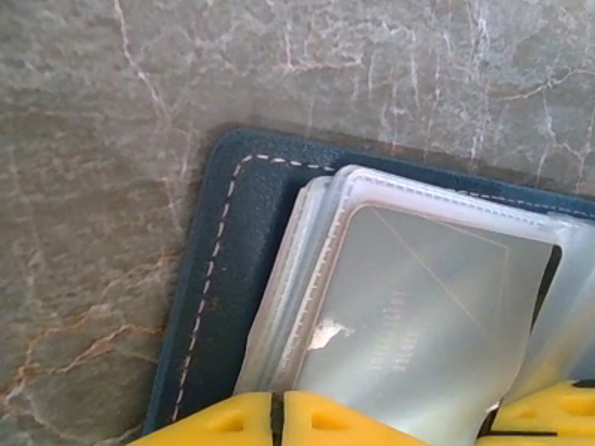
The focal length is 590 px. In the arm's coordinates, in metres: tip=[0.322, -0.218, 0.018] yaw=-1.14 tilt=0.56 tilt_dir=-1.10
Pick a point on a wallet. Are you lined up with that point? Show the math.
Wallet: at (257, 167)
Going straight down, the gripper lands at: (250, 391)
Offset right in the picture ≈ 0.001 m
Offset up in the picture ≈ 0.041 m
Picture right, in the arm's axes = (cos(yaw), sin(yaw)) = (cos(-1.14), sin(-1.14)) = (0.418, -0.909)
Picture up, in the arm's axes = (-sin(yaw), cos(yaw)) = (0.909, 0.418)
Move = offset right × picture right + offset up × picture up = 0.001 × (0.418, -0.909) + 0.041 × (0.909, 0.418) = (0.038, 0.016) m
Goal = tip + move = (0.322, -0.218) + (0.038, 0.016) = (0.360, -0.202) m
Distance to move = √(0.038² + 0.016²) = 0.041 m
Lined up (within 0.02 m)? 0.041 ≥ 0.02, so no
